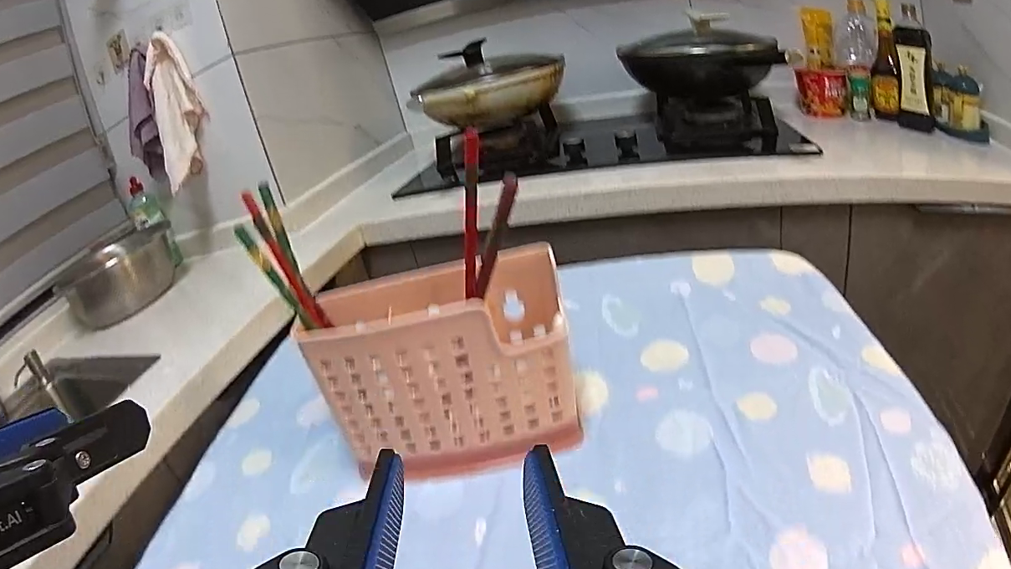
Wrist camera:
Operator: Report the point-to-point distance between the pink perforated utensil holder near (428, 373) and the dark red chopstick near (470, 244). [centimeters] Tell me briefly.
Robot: Close to 9.2 centimeters.
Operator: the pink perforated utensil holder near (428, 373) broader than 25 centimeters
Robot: no
